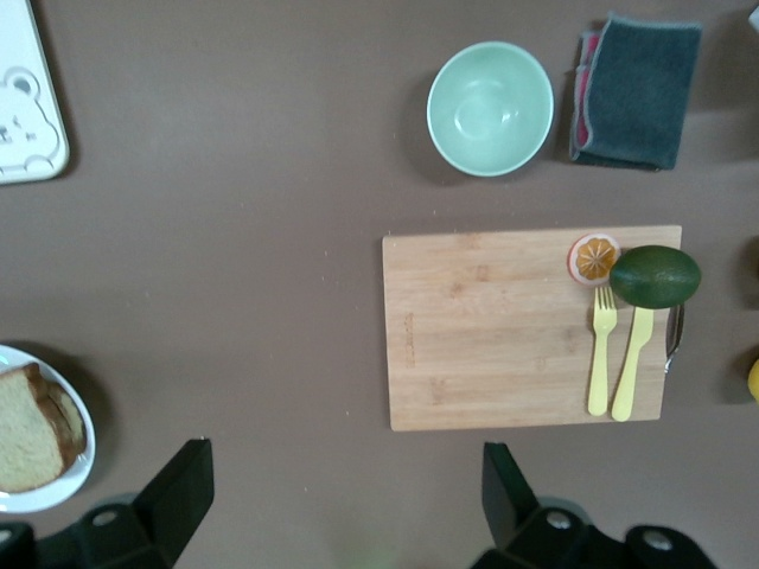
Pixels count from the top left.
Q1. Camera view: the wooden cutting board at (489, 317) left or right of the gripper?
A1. right

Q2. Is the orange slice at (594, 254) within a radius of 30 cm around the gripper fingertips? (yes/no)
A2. no

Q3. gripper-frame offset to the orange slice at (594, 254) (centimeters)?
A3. 24.6 cm to the right, then 5.6 cm up, then 34.4 cm forward

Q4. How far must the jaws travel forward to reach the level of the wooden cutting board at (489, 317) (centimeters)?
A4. 36.0 cm

